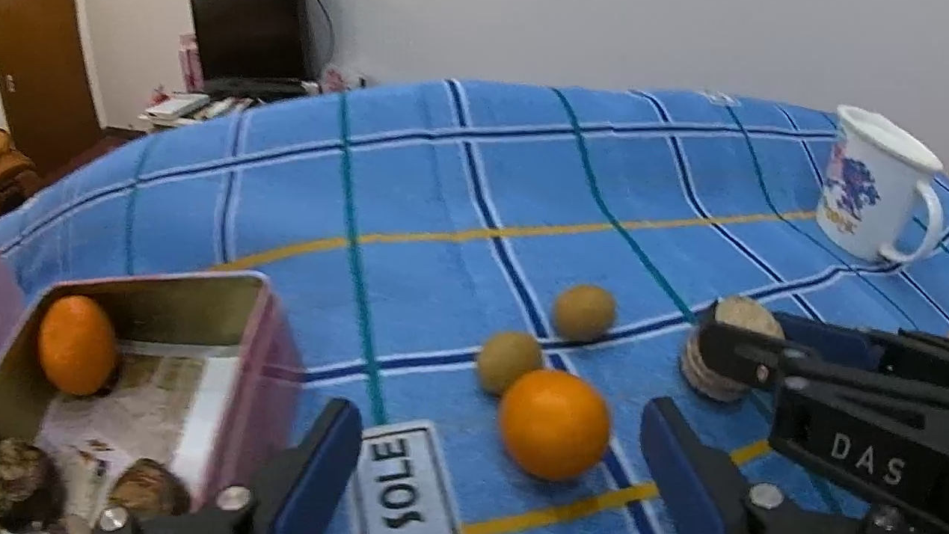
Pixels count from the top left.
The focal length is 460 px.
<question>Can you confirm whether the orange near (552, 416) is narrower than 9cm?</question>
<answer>yep</answer>
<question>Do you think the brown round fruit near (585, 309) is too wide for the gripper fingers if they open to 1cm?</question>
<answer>yep</answer>
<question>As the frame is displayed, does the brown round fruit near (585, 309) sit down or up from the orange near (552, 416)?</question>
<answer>up</answer>
